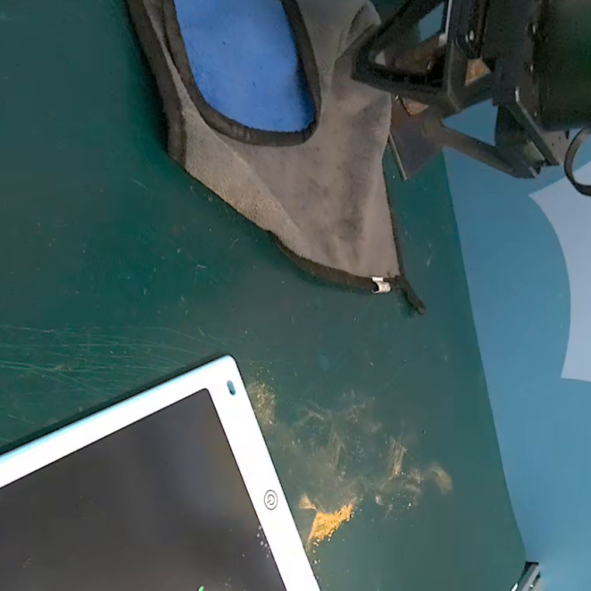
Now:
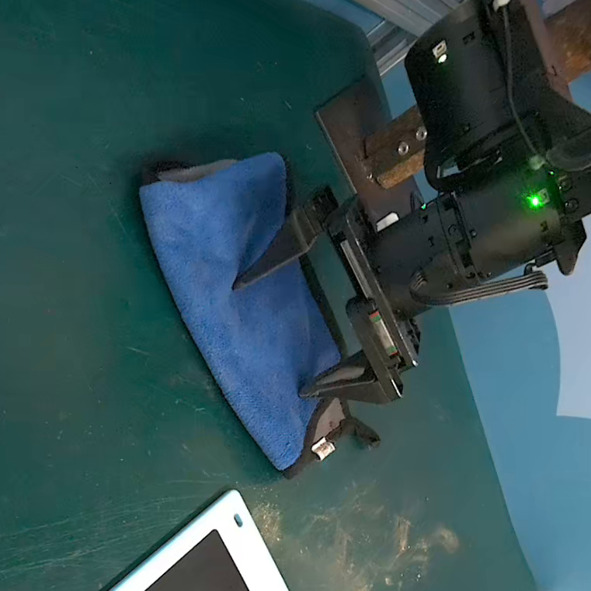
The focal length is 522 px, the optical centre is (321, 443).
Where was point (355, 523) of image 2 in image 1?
[350, 432]
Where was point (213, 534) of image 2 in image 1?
[204, 393]
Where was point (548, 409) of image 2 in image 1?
[552, 369]
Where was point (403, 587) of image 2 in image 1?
[393, 511]
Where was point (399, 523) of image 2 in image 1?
[395, 446]
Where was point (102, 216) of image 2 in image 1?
[117, 39]
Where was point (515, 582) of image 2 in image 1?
[503, 542]
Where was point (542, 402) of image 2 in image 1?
[547, 361]
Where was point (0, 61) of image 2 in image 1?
out of view
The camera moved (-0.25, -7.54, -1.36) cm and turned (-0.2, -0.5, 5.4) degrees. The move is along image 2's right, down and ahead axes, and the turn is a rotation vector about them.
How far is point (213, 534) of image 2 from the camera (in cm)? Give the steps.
Same point in image 1: (204, 393)
Lens distortion: small, but non-square pixels can throw off triangulation
Depth by eye ≈ 32.6 cm
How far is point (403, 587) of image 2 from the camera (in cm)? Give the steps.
Same point in image 1: (393, 511)
Lens distortion: small, but non-square pixels can throw off triangulation
Depth by eye ≈ 47.6 cm
